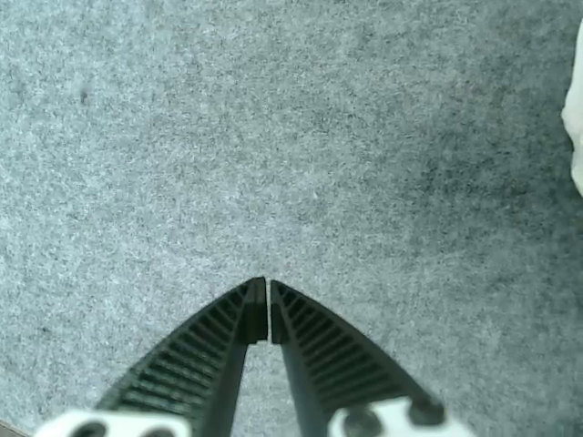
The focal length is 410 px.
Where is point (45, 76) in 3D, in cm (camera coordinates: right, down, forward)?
(-16.1, -9.4, 27.2)

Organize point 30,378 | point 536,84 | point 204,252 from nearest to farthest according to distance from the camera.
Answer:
point 536,84
point 204,252
point 30,378

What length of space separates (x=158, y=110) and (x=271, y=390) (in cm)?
18.3

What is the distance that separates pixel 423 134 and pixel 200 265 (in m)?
0.15

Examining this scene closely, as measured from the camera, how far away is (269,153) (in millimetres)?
239

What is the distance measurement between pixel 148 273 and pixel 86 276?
0.148ft

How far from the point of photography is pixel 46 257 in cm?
27.7

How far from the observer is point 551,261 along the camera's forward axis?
20.9 centimetres

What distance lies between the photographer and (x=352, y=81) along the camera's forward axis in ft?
0.74

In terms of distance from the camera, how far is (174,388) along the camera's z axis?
84mm

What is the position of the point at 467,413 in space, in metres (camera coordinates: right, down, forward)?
(0.094, 0.103, 0.218)

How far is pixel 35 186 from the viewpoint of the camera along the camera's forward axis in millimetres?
276

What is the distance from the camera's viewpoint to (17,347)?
28.4cm

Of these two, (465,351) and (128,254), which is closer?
(465,351)

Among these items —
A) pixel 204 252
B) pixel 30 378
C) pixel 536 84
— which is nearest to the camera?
pixel 536 84

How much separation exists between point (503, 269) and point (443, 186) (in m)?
0.05

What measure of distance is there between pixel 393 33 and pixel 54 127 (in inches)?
8.67

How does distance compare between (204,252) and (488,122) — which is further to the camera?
(204,252)

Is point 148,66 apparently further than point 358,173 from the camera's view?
Yes

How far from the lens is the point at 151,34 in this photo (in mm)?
253

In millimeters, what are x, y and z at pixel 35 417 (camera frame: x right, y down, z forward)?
(-174, 136, 280)

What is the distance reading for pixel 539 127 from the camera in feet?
0.68

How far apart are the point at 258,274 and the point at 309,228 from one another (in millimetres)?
41
